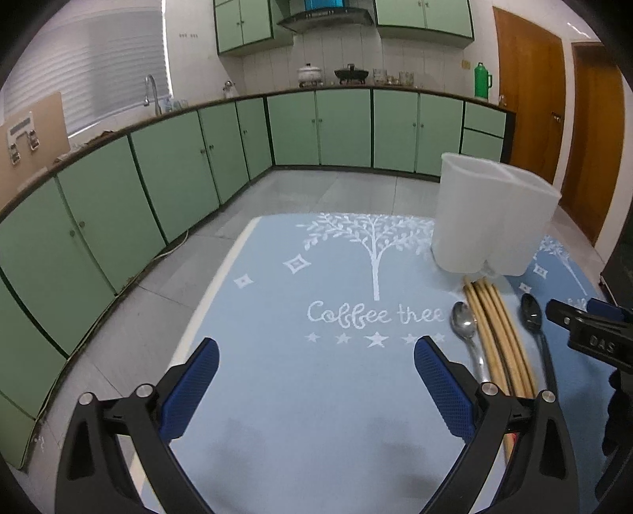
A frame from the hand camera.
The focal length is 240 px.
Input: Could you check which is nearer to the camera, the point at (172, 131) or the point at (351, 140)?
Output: The closer one is the point at (172, 131).
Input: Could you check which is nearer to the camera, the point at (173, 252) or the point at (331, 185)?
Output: The closer one is the point at (173, 252).
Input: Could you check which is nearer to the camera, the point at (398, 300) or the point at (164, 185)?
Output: The closer one is the point at (398, 300).
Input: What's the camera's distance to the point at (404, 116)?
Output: It's 1.52 m away.
